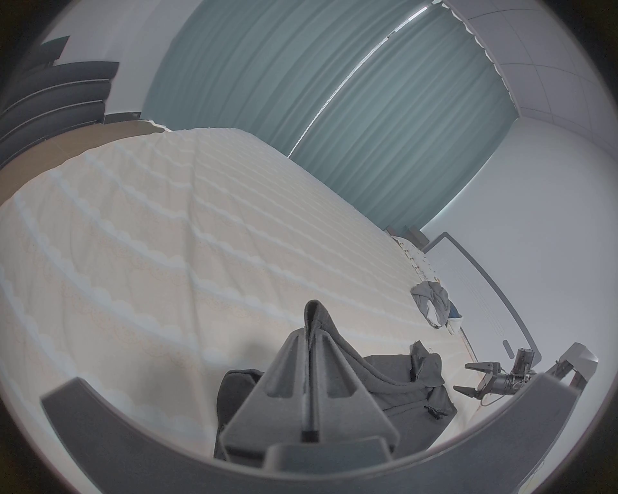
pixel x=384, y=266 camera range = 71 cm.
distance camera to pixel x=438, y=205 = 164 cm.
larger camera distance pixel x=240, y=241 or pixel x=398, y=342 = Pixel x=398, y=342.
camera depth of pixel x=429, y=269 = 113 cm.
pixel x=335, y=198 observed depth = 107 cm.
pixel x=335, y=118 distance to camera = 117 cm.
